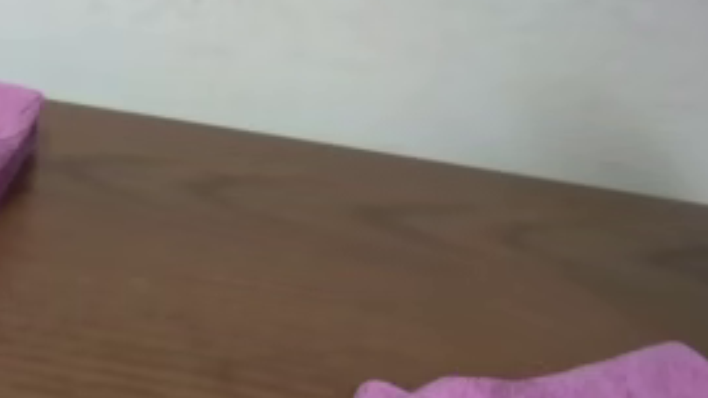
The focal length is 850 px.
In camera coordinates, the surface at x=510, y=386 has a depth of 42.0 cm.
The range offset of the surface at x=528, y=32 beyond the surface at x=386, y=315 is 19.7 cm.
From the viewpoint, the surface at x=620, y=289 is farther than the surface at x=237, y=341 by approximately 16.2 cm.
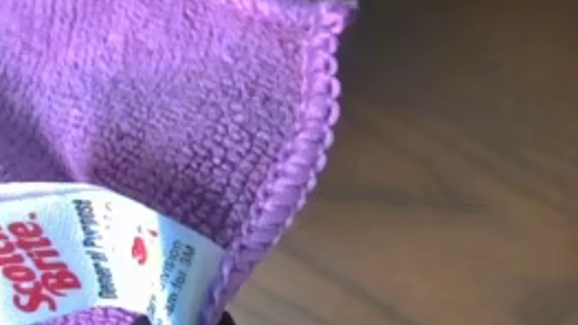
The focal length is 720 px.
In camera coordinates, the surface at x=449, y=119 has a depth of 34.0 cm.
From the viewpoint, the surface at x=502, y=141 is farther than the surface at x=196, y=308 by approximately 25.4 cm.
